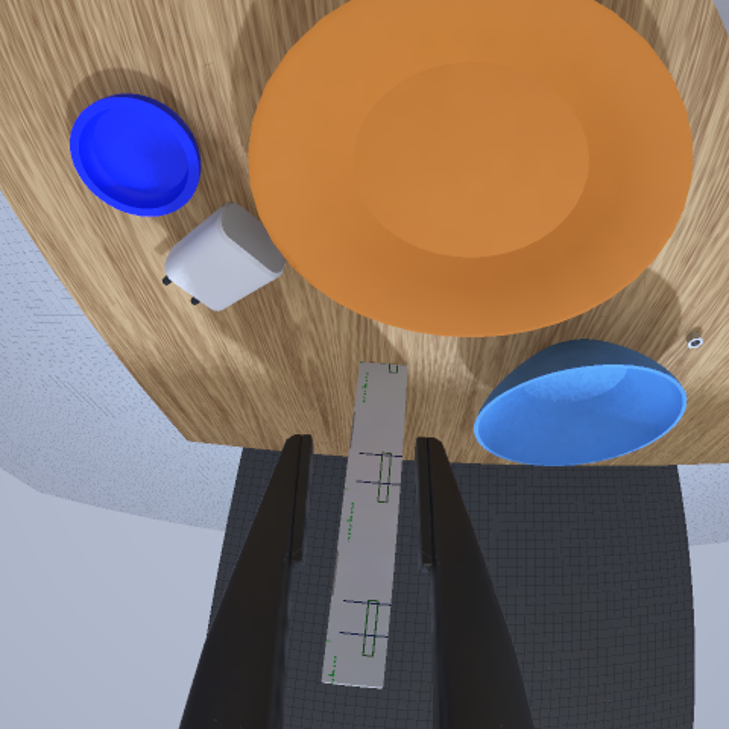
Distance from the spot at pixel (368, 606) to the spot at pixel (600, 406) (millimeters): 197mm
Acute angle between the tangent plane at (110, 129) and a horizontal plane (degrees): 0 deg
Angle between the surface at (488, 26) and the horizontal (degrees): 31 deg
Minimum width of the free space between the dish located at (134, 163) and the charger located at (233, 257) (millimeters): 12mm
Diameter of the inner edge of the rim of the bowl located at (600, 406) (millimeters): 123mm
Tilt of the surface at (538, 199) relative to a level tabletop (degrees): 0 deg
